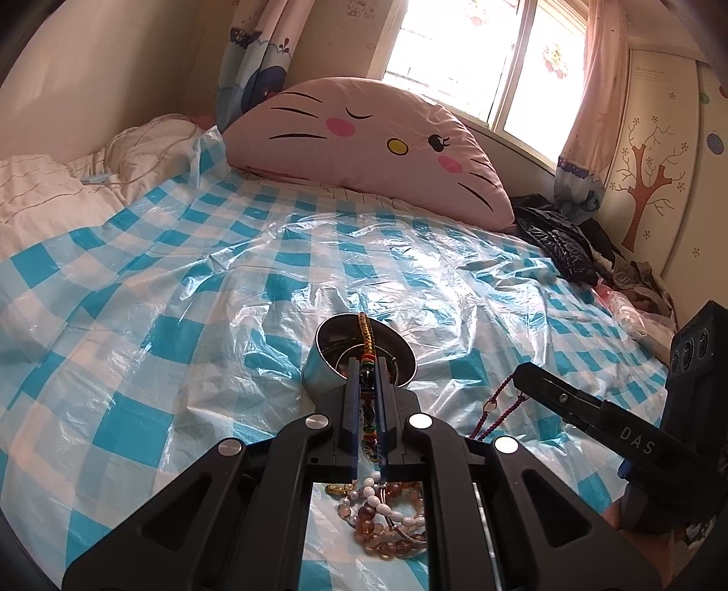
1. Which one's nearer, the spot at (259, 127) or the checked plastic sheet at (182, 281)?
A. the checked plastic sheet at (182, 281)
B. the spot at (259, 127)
A
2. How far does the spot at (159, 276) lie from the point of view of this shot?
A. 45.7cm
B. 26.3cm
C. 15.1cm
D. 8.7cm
B
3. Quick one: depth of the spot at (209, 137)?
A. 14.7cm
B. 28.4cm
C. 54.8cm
C
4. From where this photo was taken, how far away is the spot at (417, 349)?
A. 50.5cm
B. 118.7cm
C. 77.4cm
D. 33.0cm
D
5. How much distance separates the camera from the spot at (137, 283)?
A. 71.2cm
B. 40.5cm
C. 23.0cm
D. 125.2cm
C
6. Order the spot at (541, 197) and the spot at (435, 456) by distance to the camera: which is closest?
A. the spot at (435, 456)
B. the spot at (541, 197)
A
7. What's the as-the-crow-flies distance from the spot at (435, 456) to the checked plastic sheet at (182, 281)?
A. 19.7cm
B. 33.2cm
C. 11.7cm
B
